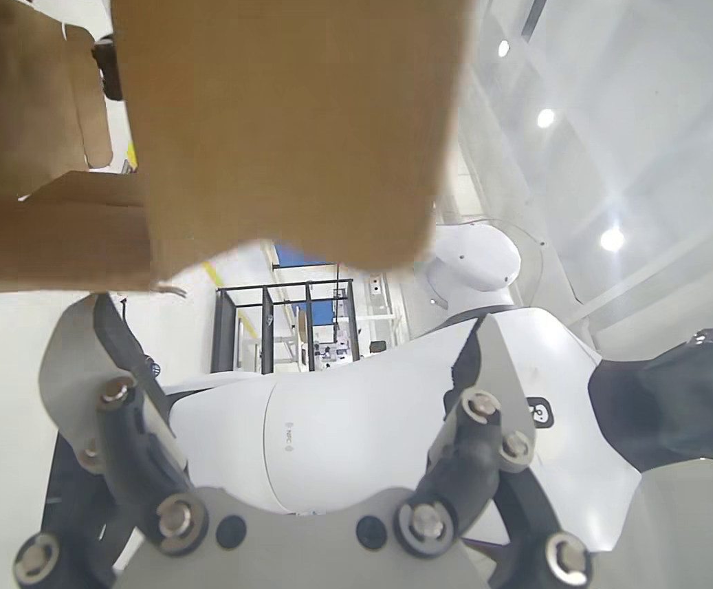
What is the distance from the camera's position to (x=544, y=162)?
14.620 feet

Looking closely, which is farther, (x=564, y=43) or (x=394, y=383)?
(x=564, y=43)

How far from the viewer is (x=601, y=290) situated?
13.411 ft

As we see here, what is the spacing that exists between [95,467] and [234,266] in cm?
316.8

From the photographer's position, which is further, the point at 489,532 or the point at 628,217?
the point at 628,217

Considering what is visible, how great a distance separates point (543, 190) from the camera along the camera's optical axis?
453.9cm

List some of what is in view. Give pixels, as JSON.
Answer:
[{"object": "carton", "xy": [271, 90]}]

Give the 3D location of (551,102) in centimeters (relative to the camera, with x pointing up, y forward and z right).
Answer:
(233.0, 424.1, 235.7)

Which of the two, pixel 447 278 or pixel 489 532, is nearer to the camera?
pixel 489 532

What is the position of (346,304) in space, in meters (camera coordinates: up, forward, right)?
(-0.094, 3.116, -0.100)

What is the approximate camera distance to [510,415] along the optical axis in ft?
0.295

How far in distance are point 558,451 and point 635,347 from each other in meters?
4.339

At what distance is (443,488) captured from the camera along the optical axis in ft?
0.224

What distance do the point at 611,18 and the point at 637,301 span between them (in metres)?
2.891

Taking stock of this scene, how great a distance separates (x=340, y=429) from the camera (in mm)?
434

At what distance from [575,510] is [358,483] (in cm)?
22.7

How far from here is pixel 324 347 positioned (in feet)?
11.257

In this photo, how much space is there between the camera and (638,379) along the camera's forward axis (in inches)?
16.17
